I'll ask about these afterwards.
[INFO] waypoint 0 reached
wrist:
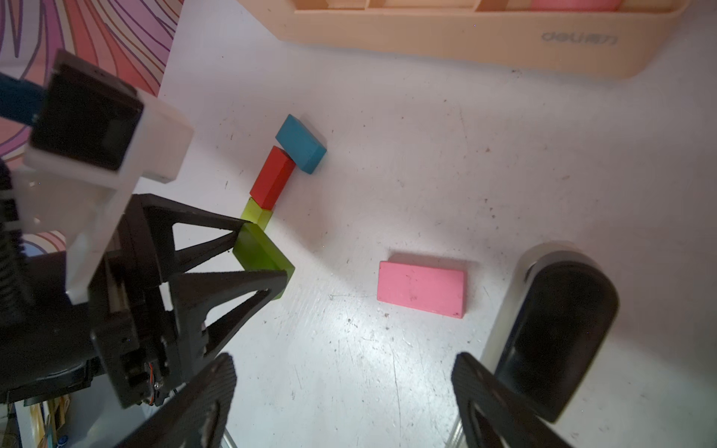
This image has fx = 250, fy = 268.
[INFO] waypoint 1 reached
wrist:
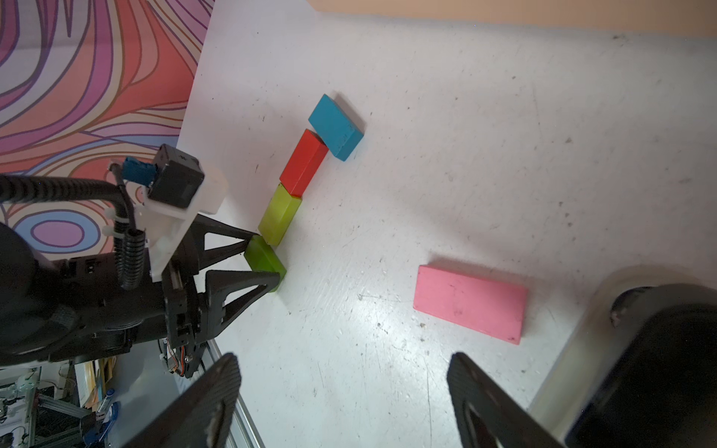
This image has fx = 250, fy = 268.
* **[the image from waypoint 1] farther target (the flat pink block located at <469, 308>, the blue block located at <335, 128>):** The blue block
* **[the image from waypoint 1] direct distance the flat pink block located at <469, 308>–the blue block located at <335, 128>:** 7.0 inches
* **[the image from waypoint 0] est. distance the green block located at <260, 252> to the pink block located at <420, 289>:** 5.0 inches
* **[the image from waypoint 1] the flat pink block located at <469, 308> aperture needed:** 1.2 inches
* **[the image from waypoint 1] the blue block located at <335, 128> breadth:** 1.3 inches
